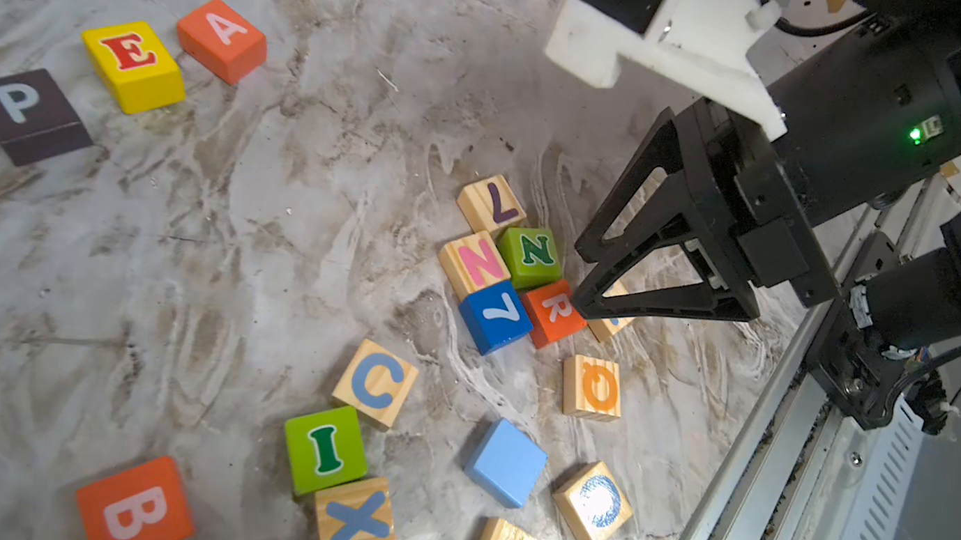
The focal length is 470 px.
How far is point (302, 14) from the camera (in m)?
0.287
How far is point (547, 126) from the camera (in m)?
0.336
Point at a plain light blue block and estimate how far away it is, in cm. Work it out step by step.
Pixel: (508, 464)
Edges: (489, 492), (527, 437)
Apparent size = sqrt((527 - 489)**2 + (492 - 437)**2) = 67 px
Actual size ~ 3.1 cm
Depth = focal length * actual size / apparent size = 470 * 3.1 / 67 = 21.7 cm
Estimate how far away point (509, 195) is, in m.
0.283
